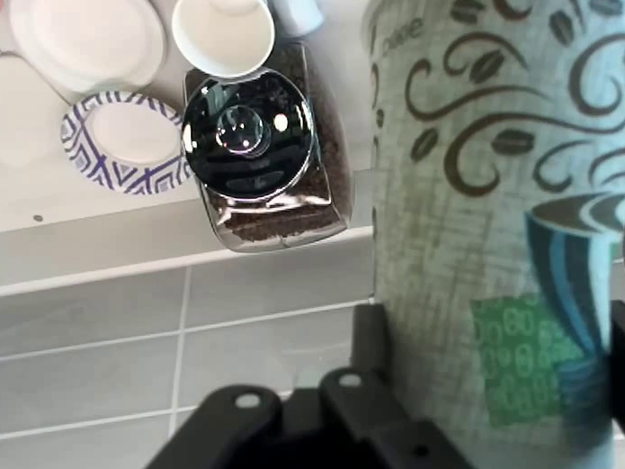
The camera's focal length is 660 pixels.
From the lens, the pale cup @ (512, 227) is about 13.4 cm away.
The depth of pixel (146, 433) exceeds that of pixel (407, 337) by 57.0 cm.
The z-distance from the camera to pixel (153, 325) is 81.2 cm.
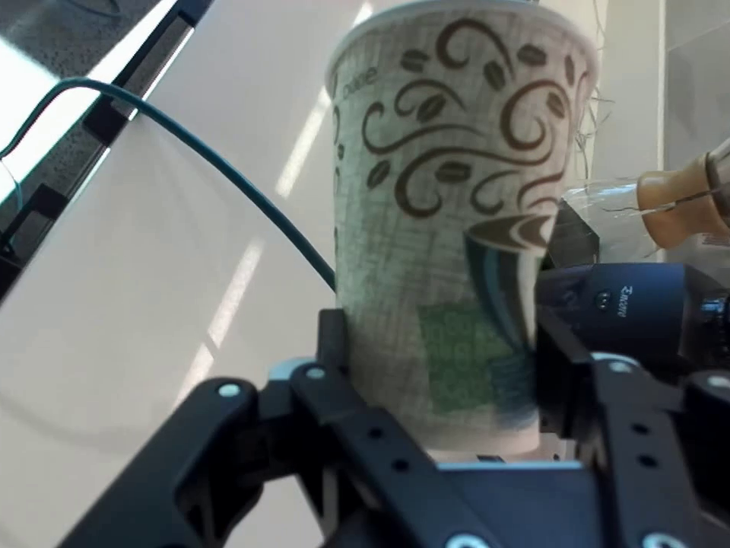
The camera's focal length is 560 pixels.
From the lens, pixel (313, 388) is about 11.8 cm away.
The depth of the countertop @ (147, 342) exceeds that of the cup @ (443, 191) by 22.9 cm.
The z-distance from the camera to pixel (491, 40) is 13.0 cm.
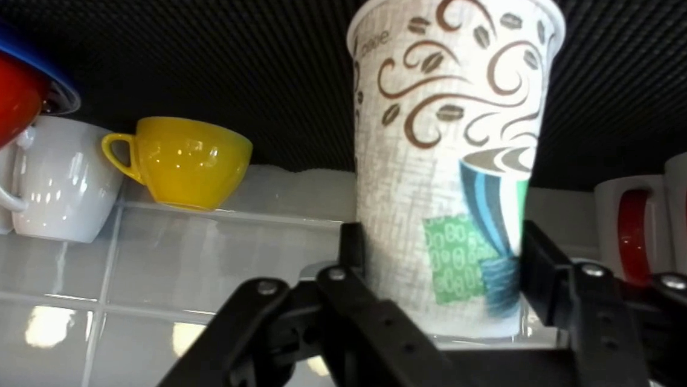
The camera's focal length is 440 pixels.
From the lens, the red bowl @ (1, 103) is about 22.6 cm away.
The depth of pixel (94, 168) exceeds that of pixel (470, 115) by 27.3 cm.
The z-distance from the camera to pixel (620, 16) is 15.3 cm.
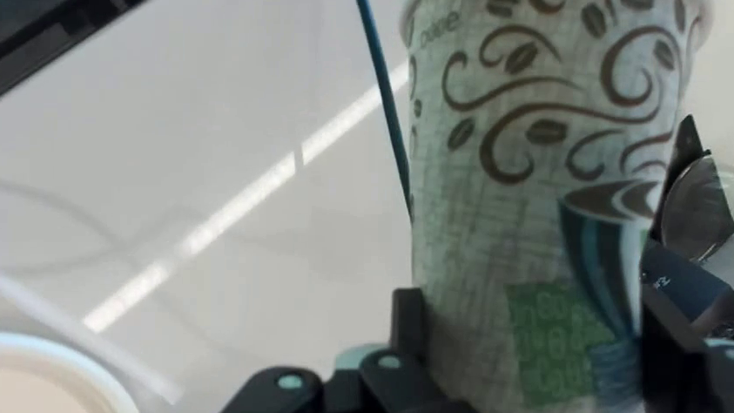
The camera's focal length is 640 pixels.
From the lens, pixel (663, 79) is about 13.5 cm away.
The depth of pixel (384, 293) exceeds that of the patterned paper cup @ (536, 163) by 45.3 cm.
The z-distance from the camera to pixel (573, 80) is 13.3 cm.
